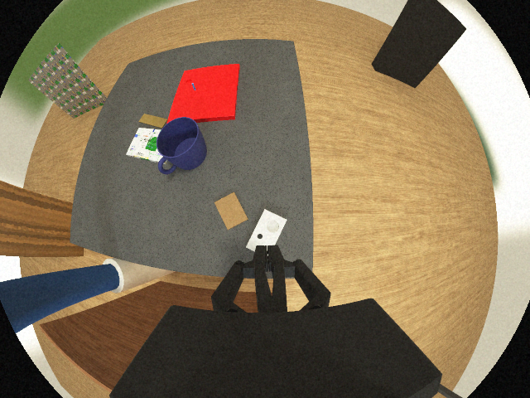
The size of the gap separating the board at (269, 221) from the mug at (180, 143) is 0.168 m.
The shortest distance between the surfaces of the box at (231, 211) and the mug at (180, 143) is 0.091 m.
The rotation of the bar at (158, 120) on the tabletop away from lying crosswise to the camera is 22°.
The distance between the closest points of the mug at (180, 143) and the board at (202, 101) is 0.044 m.
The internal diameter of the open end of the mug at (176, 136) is 0.087 m.
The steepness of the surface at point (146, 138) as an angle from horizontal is 0°.
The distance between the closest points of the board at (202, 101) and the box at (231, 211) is 0.182 m.
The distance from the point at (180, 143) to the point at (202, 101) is 0.125 m.
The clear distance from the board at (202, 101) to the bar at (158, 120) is 0.009 m.
